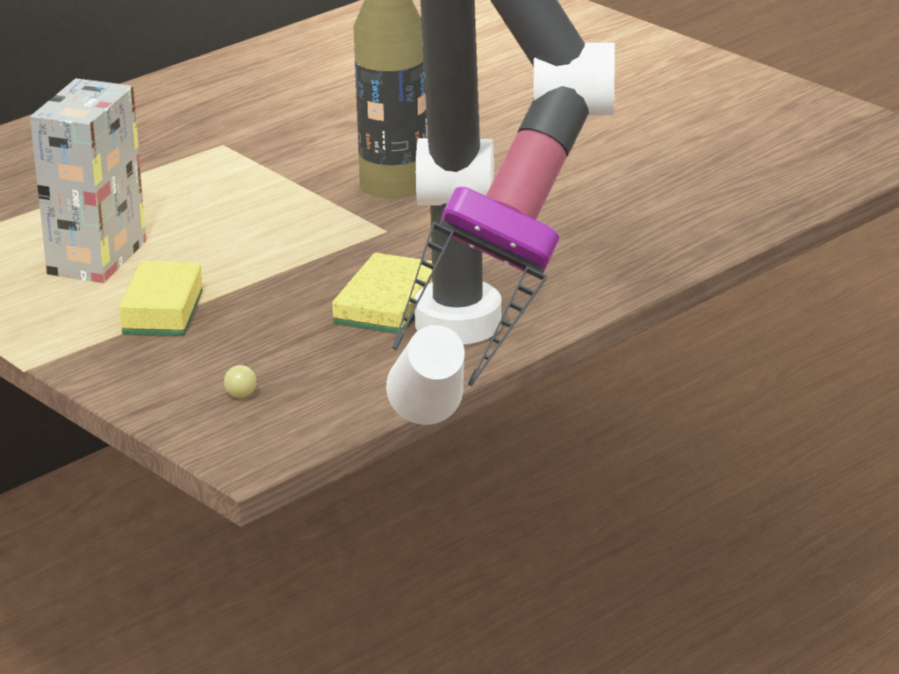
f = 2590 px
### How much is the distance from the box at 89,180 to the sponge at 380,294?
0.32 metres

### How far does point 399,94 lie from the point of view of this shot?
2.76 metres

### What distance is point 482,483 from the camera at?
3.44 metres

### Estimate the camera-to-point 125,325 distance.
2.55 metres

